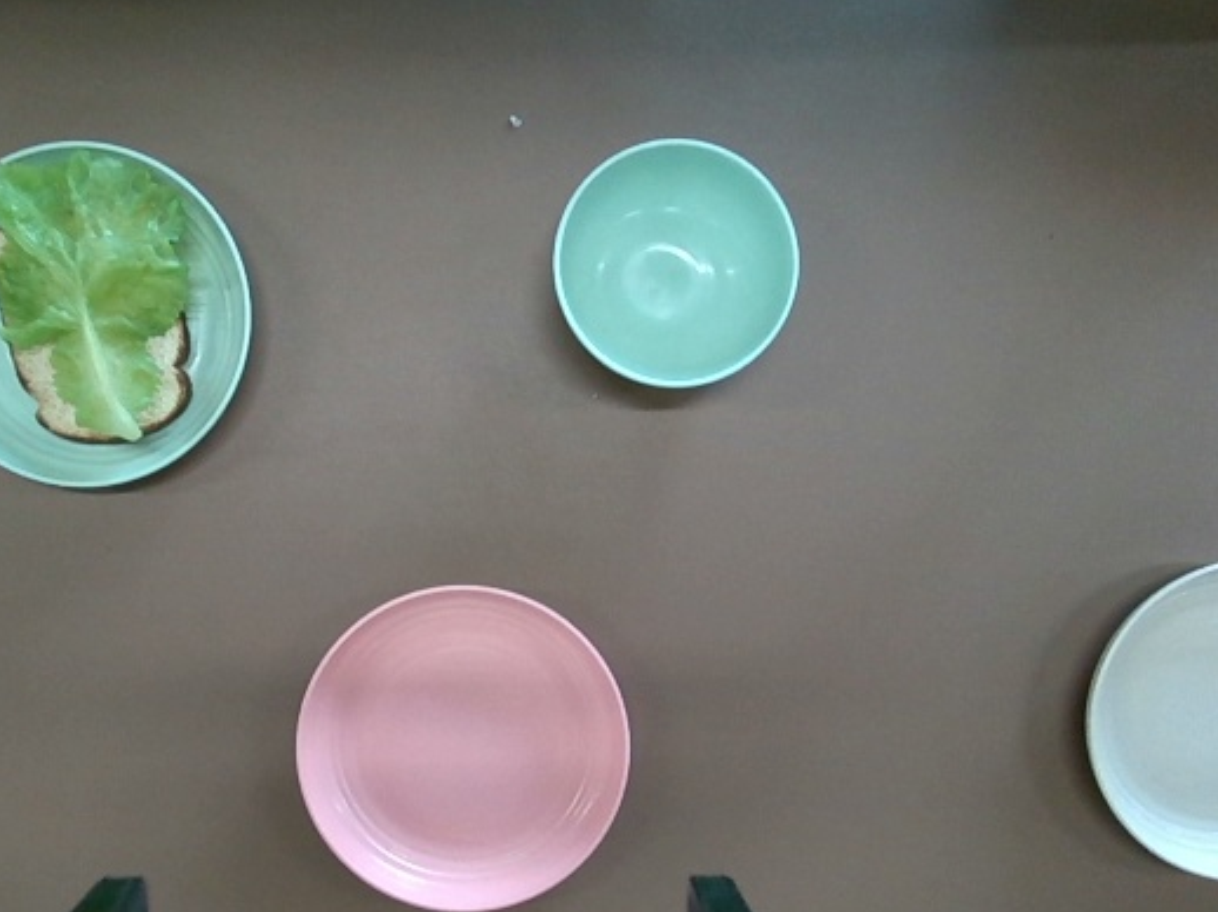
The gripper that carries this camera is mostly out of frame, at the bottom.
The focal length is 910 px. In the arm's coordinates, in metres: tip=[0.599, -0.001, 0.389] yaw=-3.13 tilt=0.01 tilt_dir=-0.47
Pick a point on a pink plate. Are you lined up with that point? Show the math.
Pink plate: at (462, 720)
Going straight down, the gripper lands at: (468, 603)
Error right in the picture ≈ -0.005 m
Error up in the picture ≈ -0.075 m
Picture right, in the arm's axes = (cos(yaw), sin(yaw)) = (cos(-3.13), sin(-3.13)) = (-1.000, -0.012)
Picture up, in the arm's axes = (-sin(yaw), cos(yaw)) = (0.012, -1.000)
Move = error right × picture right + error up × picture up = -0.005 × (-1.000, -0.012) + (-0.075) × (0.012, -1.000) = (0.004, 0.075) m
Target = tip + move = (0.599, -0.001) + (0.004, 0.075) = (0.603, 0.074) m
Length of the move = √(0.004² + 0.075²) = 0.075 m
Lined up (within 0.02 m)? 0.075 ≥ 0.02, so no
